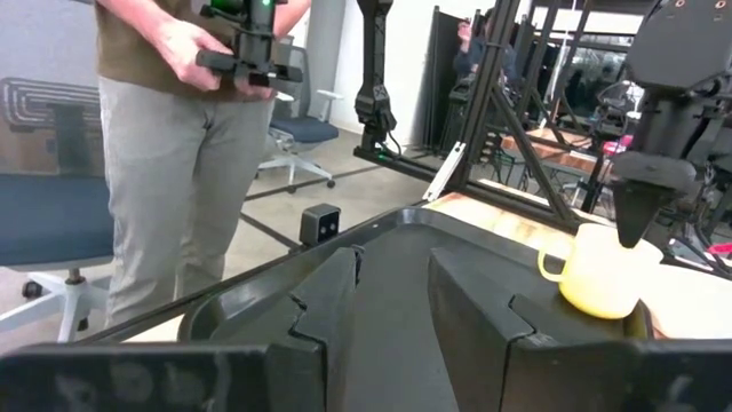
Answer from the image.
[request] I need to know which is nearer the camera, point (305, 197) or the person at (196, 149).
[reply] person at (196, 149)
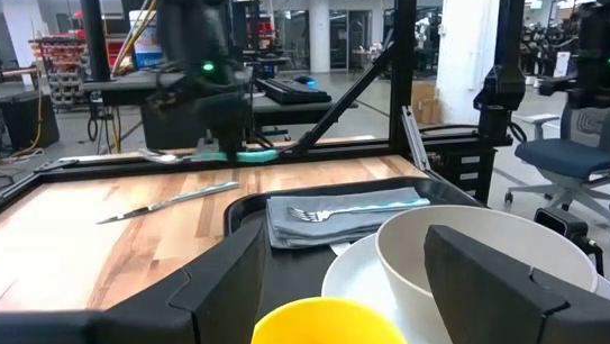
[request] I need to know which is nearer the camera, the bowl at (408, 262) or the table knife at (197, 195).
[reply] bowl
